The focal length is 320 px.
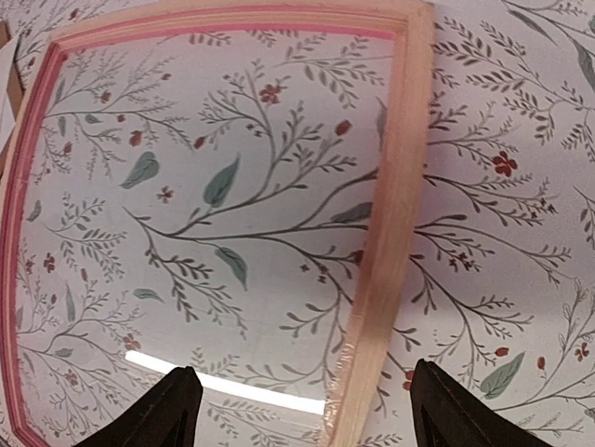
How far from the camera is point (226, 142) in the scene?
0.176 metres

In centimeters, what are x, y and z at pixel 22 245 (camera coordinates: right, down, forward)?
(-25.0, 2.1, 21.1)

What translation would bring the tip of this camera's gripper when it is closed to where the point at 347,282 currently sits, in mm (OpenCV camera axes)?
(23, -21, 65)

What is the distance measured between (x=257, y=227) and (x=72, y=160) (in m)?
0.166

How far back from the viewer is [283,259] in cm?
16.5

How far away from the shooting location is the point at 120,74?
0.199 metres

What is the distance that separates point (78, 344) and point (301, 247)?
0.191m

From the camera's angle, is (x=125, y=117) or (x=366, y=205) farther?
(x=125, y=117)

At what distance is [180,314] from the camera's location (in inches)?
6.88

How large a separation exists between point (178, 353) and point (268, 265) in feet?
0.268

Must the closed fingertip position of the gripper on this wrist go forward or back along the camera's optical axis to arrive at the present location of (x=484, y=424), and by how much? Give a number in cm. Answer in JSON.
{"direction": "back", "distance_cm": 4.0}

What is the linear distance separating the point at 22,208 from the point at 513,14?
42.2 cm

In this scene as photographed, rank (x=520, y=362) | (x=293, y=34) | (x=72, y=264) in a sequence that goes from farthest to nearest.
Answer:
(x=72, y=264), (x=293, y=34), (x=520, y=362)

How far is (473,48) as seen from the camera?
152 mm

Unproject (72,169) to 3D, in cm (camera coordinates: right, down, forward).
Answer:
(-17.7, -4.0, 20.1)

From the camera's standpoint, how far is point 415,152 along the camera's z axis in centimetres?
14.0

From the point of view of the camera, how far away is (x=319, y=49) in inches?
6.68

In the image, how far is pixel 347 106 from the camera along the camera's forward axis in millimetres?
164

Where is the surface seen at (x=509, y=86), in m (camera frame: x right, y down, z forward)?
(0.124, -0.080, 0.147)

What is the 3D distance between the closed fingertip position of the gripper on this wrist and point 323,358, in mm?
69

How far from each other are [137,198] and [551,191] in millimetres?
251

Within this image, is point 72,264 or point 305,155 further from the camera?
point 72,264

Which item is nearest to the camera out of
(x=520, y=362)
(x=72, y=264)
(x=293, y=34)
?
(x=520, y=362)

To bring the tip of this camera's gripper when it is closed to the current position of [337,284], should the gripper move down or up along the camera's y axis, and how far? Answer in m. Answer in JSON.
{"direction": "up", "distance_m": 0.020}

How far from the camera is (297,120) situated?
0.554ft

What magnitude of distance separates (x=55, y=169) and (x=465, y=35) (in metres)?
0.316
